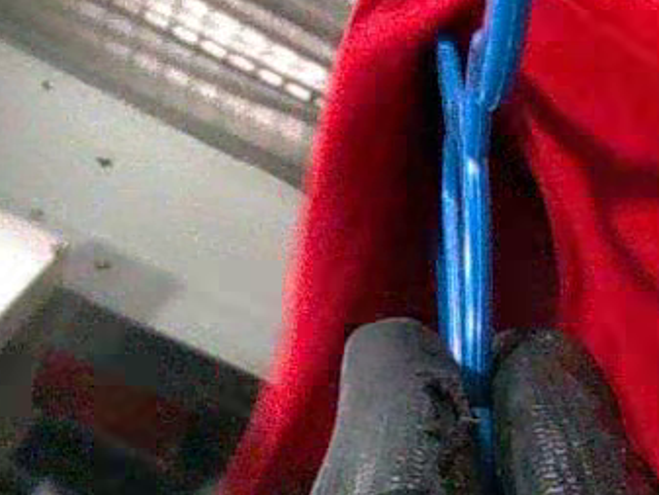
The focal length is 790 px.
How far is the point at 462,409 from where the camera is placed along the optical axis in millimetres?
71

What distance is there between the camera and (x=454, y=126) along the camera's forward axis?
0.330 ft

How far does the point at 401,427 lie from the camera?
67 millimetres

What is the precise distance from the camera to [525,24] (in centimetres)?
9.0

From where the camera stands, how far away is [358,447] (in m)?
0.066

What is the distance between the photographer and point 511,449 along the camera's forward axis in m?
0.069

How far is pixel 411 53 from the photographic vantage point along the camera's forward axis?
113mm

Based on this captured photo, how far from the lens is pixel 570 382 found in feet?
0.243

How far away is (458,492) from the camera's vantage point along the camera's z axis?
63 millimetres
